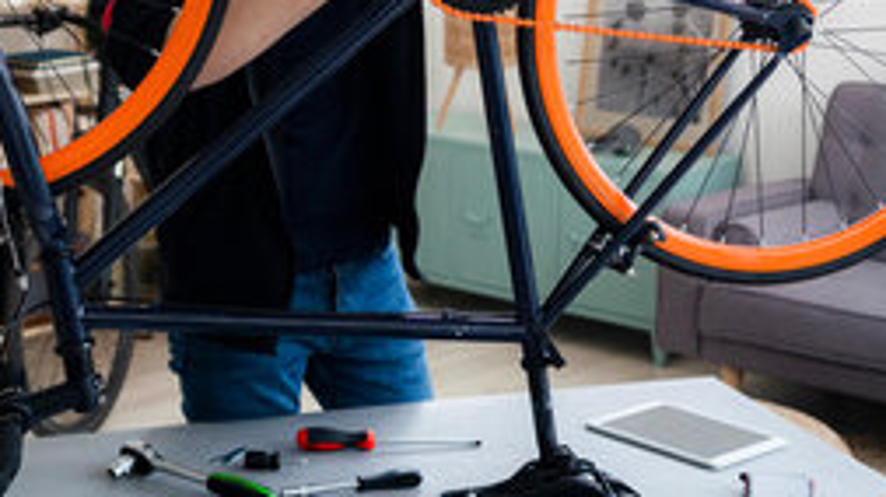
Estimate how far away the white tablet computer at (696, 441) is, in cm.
196.0
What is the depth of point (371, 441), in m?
1.882
